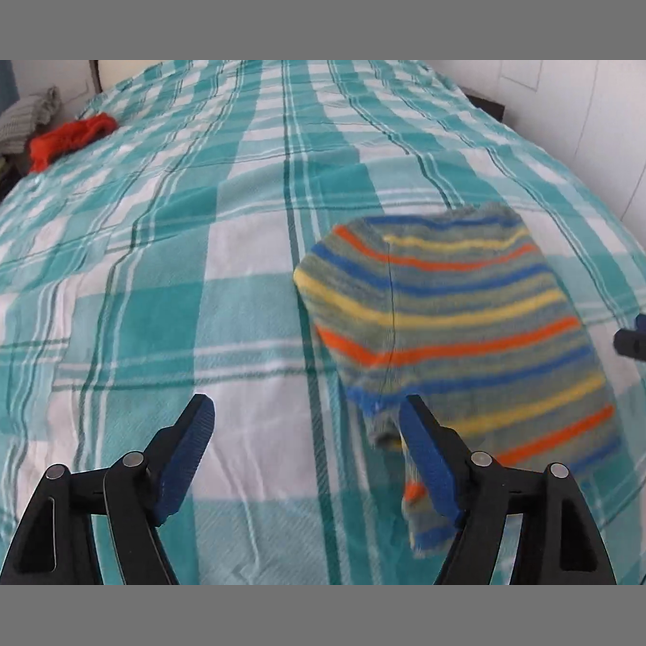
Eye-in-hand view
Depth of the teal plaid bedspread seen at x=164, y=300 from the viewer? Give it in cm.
21.3
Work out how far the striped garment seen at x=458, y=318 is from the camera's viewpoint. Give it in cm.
18.8
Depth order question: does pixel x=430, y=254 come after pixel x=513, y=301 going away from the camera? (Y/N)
Y
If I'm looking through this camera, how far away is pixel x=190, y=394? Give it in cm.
17.1
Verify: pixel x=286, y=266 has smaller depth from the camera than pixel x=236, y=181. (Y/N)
Y
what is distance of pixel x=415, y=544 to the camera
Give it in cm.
10.6
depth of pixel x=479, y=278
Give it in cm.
21.1
